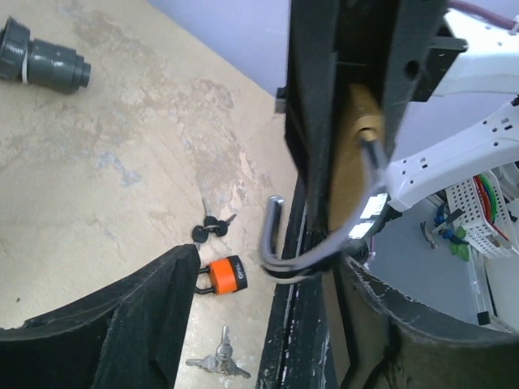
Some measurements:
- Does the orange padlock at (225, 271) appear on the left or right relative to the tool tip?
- That's left.
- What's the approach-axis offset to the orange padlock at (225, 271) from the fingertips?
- 146 millimetres in the pointing direction.
